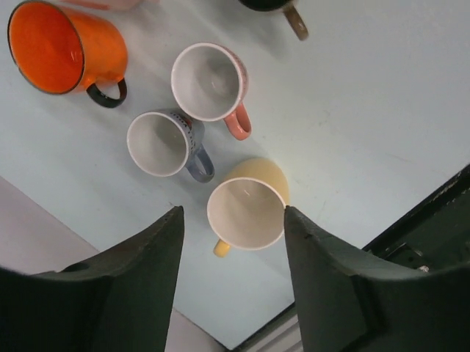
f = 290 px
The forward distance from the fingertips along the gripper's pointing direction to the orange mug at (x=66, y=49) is 26.6 centimetres.
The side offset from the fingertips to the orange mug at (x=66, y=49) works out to 20.9 centimetres to the left.
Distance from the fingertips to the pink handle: 15.6 centimetres.
